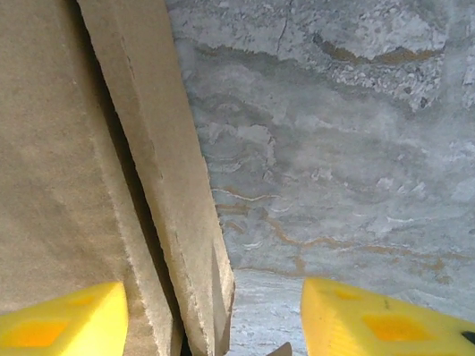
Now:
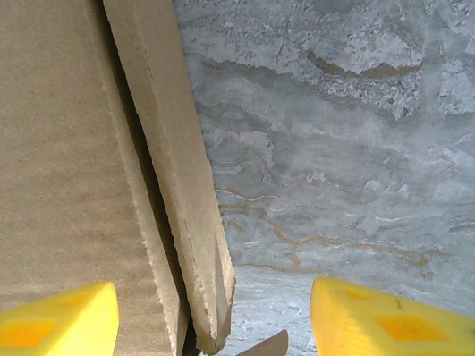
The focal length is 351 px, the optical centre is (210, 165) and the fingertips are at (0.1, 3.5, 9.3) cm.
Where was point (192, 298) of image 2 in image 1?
[186, 317]
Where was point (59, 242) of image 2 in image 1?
[34, 258]
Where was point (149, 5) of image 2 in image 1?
out of view
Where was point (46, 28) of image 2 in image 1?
[3, 11]
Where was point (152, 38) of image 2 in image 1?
[132, 22]
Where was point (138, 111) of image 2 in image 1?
[117, 109]
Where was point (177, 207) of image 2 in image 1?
[166, 218]
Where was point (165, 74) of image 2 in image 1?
[149, 65]
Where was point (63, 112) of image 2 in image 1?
[30, 112]
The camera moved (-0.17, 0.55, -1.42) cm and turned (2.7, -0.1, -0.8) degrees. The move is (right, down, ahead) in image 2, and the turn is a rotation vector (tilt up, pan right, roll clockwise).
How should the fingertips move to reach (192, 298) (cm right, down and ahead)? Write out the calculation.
Same point in image 1: (186, 317)
Lens distortion: small
With the camera's turn undone = (186, 317) rotated by (-2.7, 0.1, 0.8) degrees = (184, 337)
Shift in y = 337 − 298 = 39 px
Pixels from centre = 337 − 165 = 172 px
Depth = (focal length × move down − pixels from centre × move ahead) / shift = (351 × 0.55 − 172 × (-1.42)) / 39 = (193.05 − (-244.24)) / 39 = 437.29 / 39 = 11.2 cm
Right of the camera = (x − centre x) × depth / focal length = (192 − 210) × 11.2 / 351 = -0.6 cm
Down from the camera = (y − centre y) × depth / focal length = (298 − 165) × 11.2 / 351 = 4.2 cm
Offset = (right, down, depth) − fingertips = (-0.6, 4.2, 11.2) − (0.1, 3.5, 9.3) = (-0.7, 0.7, 1.9) cm
Between the fingers? maybe
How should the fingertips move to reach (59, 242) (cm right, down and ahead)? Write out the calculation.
Same point in image 1: (34, 258)
Lens distortion: small
With the camera's turn undone = (34, 258) rotated by (-2.7, 0.1, 0.8) degrees = (31, 273)
Shift in y = 273 − 242 = 31 px
Pixels from centre = 273 − 165 = 108 px
Depth = (focal length × move down − pixels from centre × move ahead) / shift = (351 × 0.55 − 108 × (-1.42)) / 31 = (193.05 − (-153.36)) / 31 = 346.41 / 31 = 11.2 cm
Right of the camera = (x − centre x) × depth / focal length = (59 − 210) × 11.2 / 351 = -4.8 cm
Down from the camera = (y − centre y) × depth / focal length = (242 − 165) × 11.2 / 351 = 2.5 cm
Offset = (right, down, depth) − fingertips = (-4.8, 2.5, 11.2) − (0.1, 3.5, 9.3) = (-4.9, -1.0, 1.9) cm
Between the fingers? no
